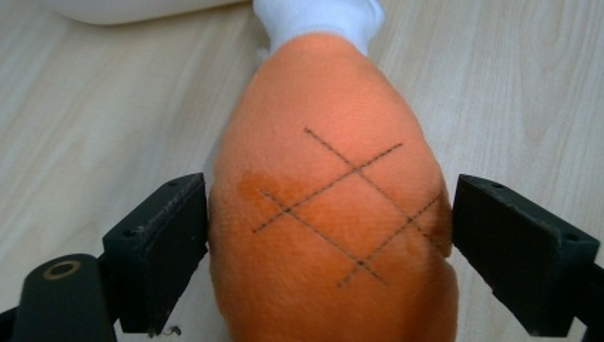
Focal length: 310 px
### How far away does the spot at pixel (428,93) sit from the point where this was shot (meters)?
~0.142 m

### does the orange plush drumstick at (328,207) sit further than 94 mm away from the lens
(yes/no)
no

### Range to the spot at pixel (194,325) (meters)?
~0.119 m

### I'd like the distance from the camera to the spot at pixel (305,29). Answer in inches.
~3.8 in

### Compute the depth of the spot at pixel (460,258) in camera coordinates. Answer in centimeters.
~12.6 cm

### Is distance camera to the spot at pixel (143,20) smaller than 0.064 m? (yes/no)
no

